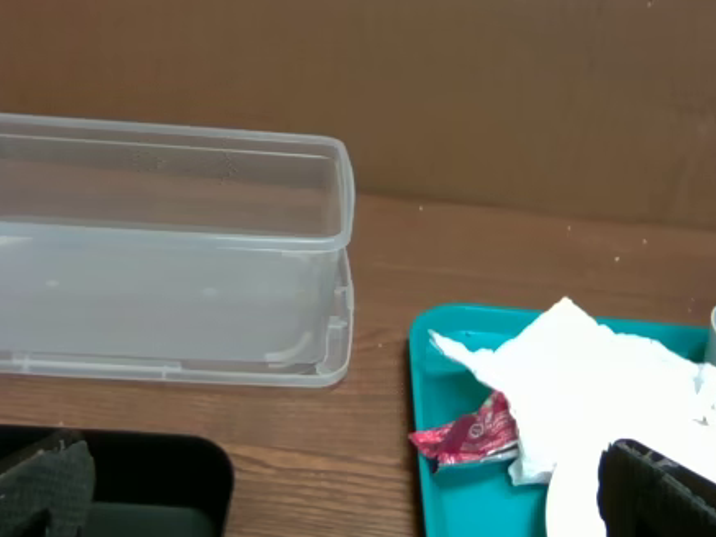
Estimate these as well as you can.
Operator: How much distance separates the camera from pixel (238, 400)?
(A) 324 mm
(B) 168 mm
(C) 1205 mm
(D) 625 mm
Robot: A
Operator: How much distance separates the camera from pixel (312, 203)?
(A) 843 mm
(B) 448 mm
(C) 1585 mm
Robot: B
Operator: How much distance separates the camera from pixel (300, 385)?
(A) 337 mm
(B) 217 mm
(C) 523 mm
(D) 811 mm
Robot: A
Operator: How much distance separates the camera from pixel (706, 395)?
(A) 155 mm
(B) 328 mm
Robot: B
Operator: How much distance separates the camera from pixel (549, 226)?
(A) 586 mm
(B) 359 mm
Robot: A
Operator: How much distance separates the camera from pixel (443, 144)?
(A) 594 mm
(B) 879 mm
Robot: A
